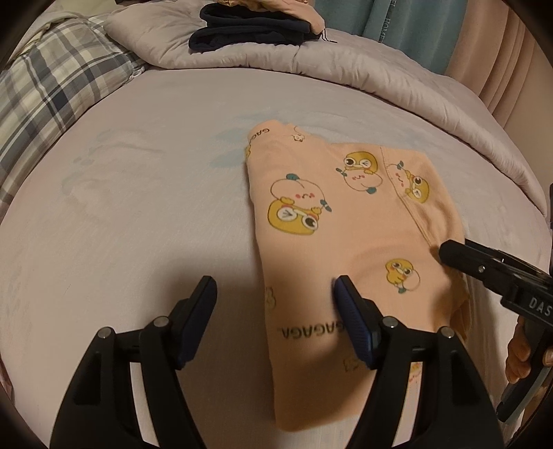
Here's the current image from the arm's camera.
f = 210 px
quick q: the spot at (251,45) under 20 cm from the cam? No.
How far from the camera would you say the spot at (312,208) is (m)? Estimated at 0.127 m.
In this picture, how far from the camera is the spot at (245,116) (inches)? The camera is 9.2 in from the spot at (245,116).
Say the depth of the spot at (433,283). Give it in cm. The camera is 11.7 cm from the spot at (433,283).
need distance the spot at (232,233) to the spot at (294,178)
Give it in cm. That's roughly 5.8 cm.
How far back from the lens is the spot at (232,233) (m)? I'd say 0.148 m.
